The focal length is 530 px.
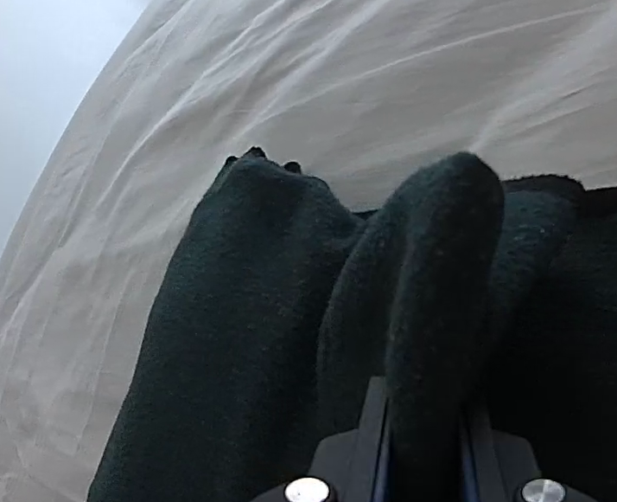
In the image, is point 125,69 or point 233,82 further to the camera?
point 125,69

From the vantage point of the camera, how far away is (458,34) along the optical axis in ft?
0.958

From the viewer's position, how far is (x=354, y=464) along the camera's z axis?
8.2cm

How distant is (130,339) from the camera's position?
0.351 m

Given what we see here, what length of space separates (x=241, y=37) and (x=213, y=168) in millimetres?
194

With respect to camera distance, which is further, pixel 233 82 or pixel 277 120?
pixel 233 82

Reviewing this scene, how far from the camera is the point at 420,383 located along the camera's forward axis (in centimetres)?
9.3

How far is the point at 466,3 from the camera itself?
0.304 metres

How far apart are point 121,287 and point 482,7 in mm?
323

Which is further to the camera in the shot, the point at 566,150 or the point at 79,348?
the point at 79,348

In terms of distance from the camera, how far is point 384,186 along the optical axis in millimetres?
266

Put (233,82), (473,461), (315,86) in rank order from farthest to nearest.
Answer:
(233,82), (315,86), (473,461)

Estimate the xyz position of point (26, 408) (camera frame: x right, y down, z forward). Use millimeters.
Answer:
(-271, 141, 437)

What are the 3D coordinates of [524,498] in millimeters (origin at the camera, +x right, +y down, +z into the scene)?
(30, 37, 68)

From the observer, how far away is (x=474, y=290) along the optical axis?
0.096 metres

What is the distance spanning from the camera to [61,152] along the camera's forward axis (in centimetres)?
82.8

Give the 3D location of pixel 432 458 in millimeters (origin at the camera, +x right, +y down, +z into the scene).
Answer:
(21, 37, 90)

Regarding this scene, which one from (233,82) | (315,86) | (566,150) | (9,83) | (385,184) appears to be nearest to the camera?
(566,150)

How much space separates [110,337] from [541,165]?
312 millimetres

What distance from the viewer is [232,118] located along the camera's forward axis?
0.422 meters

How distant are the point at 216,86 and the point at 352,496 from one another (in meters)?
0.462

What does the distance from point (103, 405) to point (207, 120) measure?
250mm

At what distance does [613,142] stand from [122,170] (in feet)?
1.573
